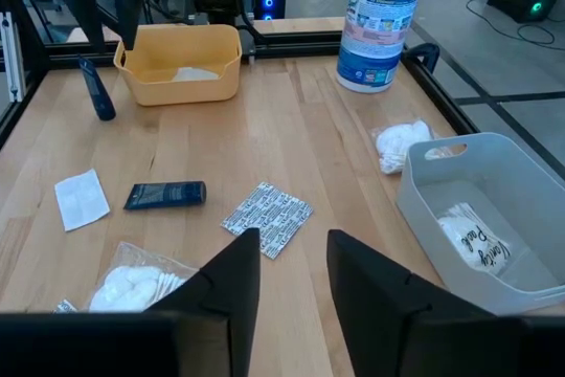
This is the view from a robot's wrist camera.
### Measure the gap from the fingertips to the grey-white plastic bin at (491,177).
Around 439 mm.

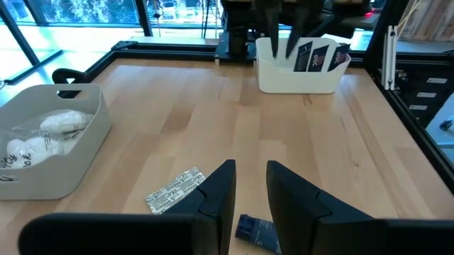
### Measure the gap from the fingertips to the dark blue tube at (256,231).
Around 192 mm.

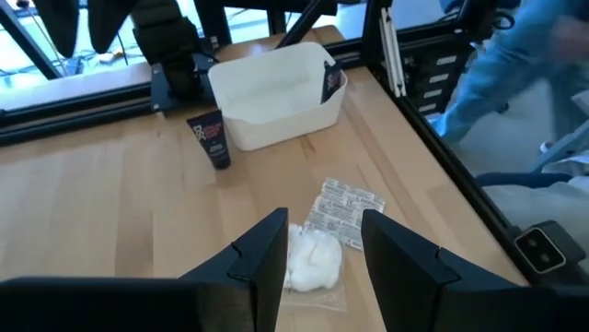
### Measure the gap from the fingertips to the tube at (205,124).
Around 320 mm.

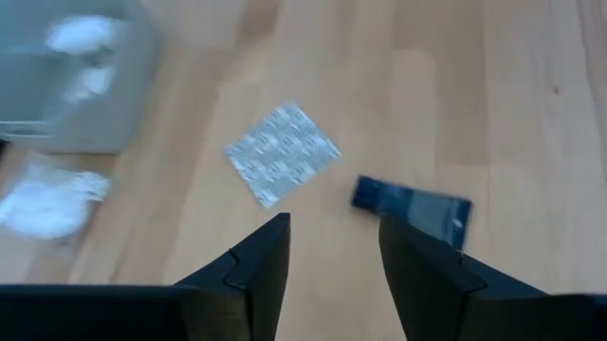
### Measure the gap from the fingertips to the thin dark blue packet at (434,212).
Around 180 mm.

